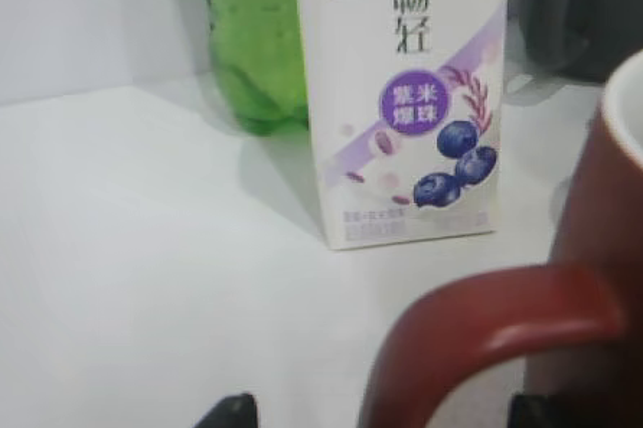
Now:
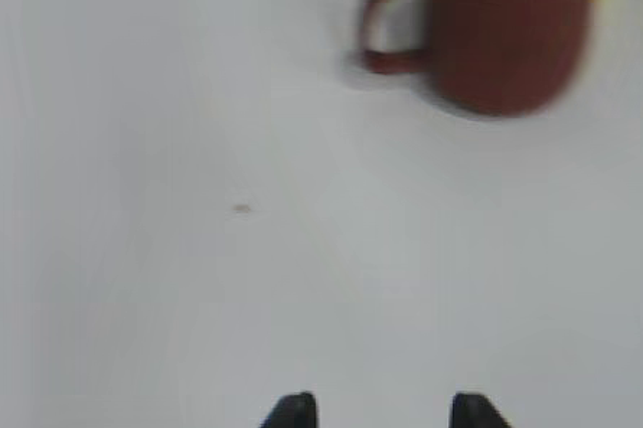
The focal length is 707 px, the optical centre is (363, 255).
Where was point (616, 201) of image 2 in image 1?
out of view
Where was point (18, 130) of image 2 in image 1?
out of view
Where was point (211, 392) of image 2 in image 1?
out of view
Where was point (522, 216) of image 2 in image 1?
out of view
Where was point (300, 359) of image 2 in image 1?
out of view
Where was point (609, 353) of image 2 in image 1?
out of view
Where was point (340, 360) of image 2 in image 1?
out of view
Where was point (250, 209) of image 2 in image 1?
out of view
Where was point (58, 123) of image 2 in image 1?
out of view
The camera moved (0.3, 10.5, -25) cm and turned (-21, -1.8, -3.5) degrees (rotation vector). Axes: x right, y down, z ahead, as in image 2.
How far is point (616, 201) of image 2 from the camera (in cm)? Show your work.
Same point in image 1: out of view, so can't triangulate
Estimated depth ~ 34.0 cm
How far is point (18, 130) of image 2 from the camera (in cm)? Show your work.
Same point in image 1: out of view, so can't triangulate
Estimated depth ~ 38.3 cm
